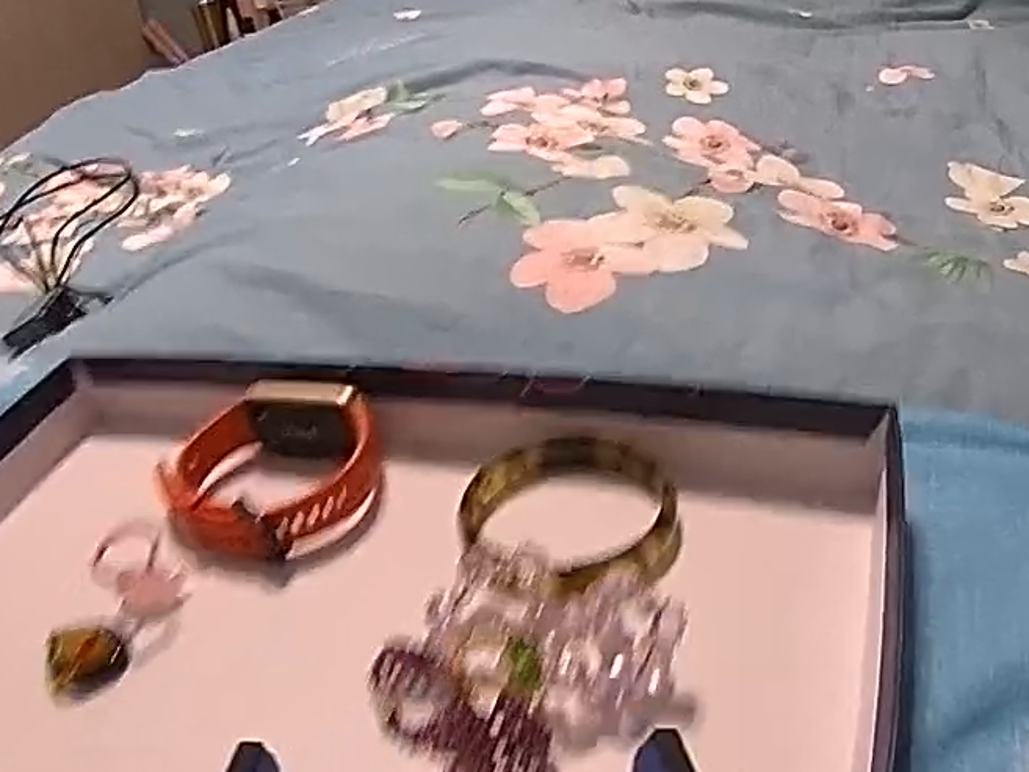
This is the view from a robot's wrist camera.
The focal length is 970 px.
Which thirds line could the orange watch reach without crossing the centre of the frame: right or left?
left
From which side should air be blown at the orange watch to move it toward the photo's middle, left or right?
left
